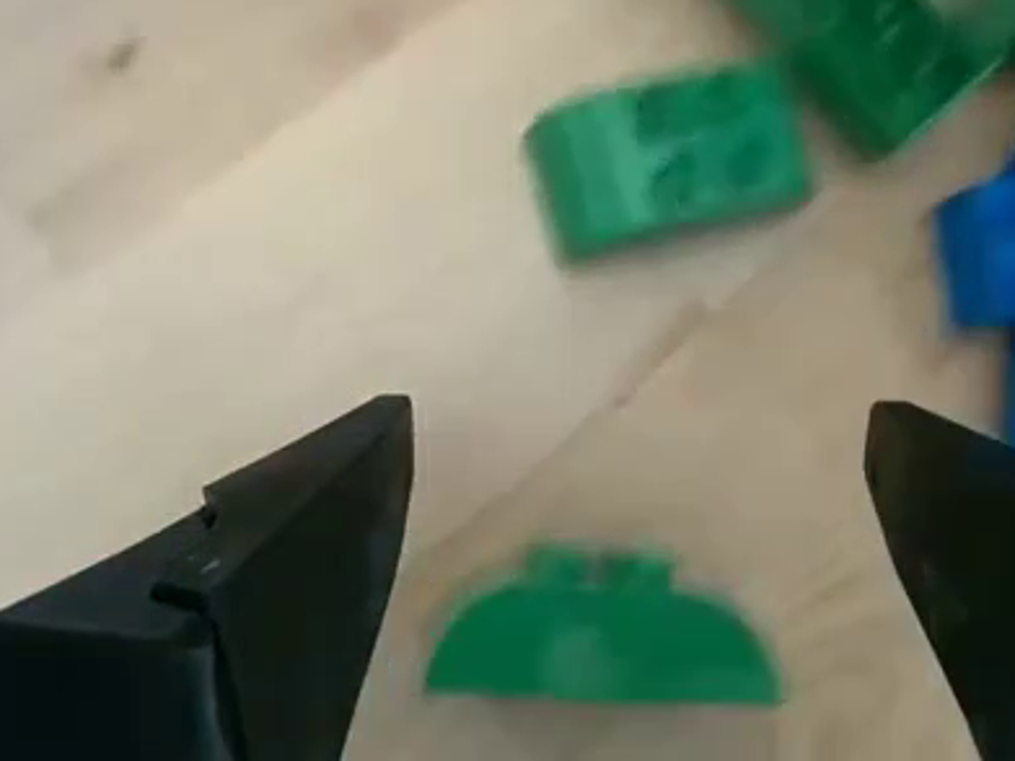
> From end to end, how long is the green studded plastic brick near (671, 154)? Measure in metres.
0.059
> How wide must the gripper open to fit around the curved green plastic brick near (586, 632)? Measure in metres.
0.027
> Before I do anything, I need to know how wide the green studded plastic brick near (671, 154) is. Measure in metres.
0.033
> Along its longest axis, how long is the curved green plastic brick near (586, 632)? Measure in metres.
0.055
